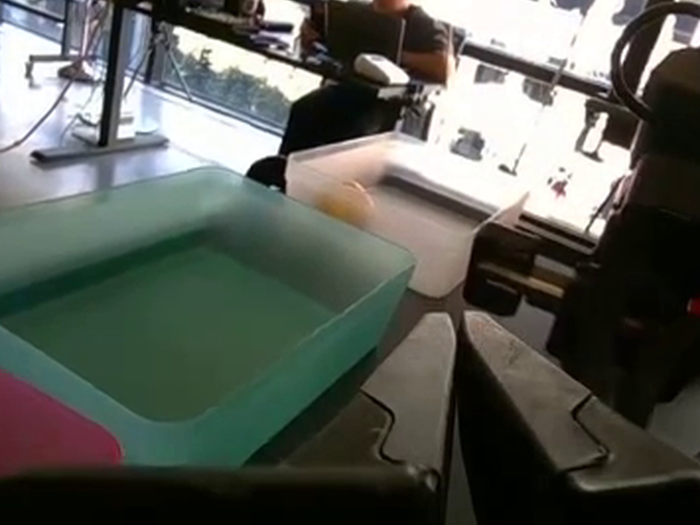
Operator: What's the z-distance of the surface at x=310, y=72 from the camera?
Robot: 214.4 centimeters
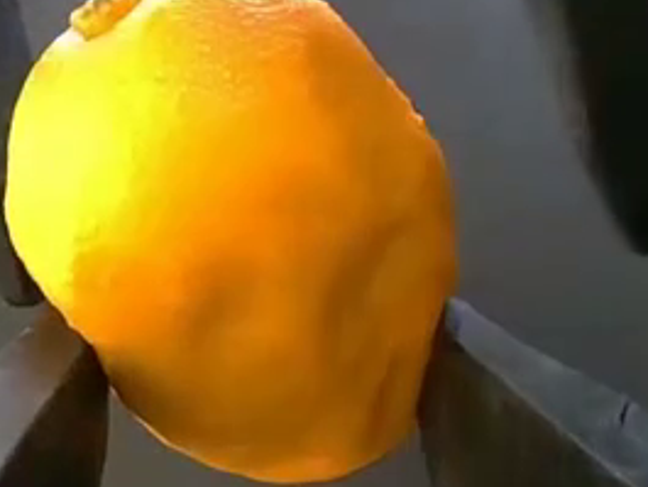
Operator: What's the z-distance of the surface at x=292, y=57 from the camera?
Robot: 8.2 centimeters
